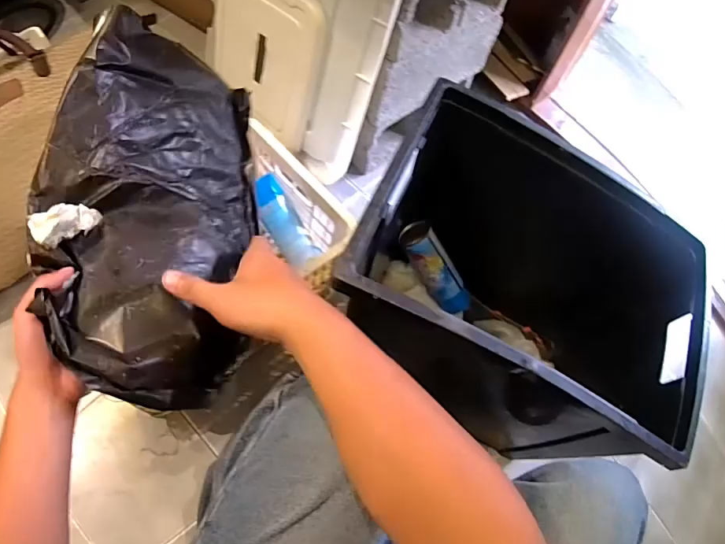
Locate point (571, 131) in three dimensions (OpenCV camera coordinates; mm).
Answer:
(597, -405, 1247)

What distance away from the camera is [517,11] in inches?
44.14

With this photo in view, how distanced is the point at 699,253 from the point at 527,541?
53.7 cm

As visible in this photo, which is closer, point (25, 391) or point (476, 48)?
point (25, 391)

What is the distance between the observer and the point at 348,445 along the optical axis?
0.309 meters

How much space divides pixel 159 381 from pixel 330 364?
0.530 feet

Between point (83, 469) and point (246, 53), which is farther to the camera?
point (246, 53)

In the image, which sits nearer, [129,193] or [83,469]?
[129,193]

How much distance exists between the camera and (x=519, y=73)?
1173 mm

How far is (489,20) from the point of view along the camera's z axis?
0.903 meters

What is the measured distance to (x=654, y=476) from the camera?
0.833 m

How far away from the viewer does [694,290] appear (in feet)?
1.893

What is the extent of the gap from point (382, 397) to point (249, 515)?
5.74 inches

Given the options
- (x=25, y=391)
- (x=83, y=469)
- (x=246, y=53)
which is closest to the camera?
(x=25, y=391)

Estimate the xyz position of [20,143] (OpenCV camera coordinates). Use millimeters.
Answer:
(-602, -255, 695)

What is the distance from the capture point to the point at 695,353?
1.746 ft

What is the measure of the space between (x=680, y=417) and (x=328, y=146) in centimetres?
79.6

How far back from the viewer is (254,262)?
400 millimetres

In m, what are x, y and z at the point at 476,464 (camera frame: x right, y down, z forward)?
(0.076, 0.120, 0.288)

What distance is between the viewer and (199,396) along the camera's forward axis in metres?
0.409

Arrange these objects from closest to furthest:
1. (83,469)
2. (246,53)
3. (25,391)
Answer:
(25,391) < (83,469) < (246,53)

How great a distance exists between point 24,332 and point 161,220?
6.64 inches

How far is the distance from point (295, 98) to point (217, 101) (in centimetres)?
42.4
